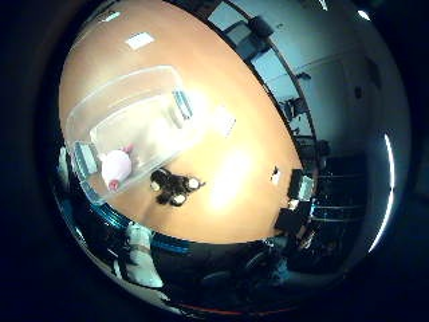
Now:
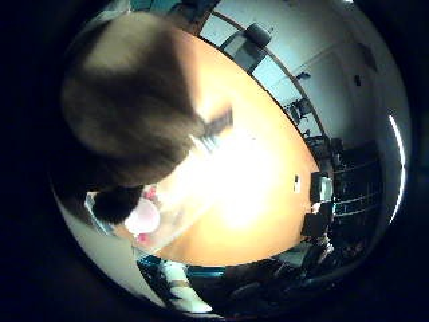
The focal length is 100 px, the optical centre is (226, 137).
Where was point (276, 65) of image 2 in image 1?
[279, 60]
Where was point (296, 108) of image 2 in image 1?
[291, 106]
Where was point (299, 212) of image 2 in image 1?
[274, 205]
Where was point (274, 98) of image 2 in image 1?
[270, 92]
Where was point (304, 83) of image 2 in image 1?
[304, 84]
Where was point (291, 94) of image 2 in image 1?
[288, 92]
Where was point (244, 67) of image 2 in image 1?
[246, 57]
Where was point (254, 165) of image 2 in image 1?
[231, 145]
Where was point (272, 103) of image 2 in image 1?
[263, 94]
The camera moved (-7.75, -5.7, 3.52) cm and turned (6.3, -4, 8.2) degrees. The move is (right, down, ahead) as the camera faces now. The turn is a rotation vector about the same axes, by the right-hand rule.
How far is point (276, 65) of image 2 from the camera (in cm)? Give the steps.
In image 1: (279, 60)
Lens distortion: too large to triangulate
Depth by eye ~ 188.1 cm
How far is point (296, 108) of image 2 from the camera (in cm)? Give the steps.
In image 1: (291, 106)
Lens distortion: too large to triangulate
Depth by eye ~ 230.9 cm
